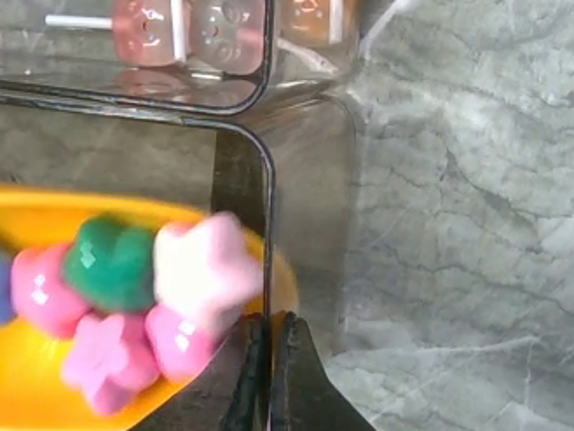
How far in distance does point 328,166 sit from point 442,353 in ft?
0.194

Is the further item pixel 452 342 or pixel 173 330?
pixel 452 342

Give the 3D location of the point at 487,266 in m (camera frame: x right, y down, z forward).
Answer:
(0.051, 0.013, 0.174)

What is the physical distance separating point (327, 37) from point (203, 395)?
0.332 ft

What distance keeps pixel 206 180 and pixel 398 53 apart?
6.5 centimetres

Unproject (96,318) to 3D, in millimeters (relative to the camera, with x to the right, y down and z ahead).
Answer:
(-43, 23, 154)

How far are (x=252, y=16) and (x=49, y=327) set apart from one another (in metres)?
0.089

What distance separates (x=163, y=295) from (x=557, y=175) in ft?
0.315

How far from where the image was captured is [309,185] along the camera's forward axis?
0.173 meters

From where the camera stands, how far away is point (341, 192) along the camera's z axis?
18.2 centimetres

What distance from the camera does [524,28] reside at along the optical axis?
0.520 feet

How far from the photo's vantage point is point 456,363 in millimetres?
183

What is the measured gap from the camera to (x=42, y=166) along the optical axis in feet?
0.716

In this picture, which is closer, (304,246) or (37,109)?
(304,246)

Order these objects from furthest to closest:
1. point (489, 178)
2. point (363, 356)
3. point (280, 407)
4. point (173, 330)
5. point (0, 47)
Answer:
point (0, 47) → point (363, 356) → point (489, 178) → point (173, 330) → point (280, 407)

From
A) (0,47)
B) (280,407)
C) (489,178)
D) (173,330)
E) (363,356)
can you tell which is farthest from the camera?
(0,47)

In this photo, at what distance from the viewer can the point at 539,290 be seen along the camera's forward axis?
0.171 meters

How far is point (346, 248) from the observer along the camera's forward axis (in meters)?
0.187

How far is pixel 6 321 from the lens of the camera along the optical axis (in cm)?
16.4

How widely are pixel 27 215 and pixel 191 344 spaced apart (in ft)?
0.175

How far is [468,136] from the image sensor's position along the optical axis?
0.169 metres

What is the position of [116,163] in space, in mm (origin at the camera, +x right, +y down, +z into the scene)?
(-51, -16, 208)

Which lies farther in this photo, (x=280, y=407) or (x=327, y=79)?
(x=327, y=79)
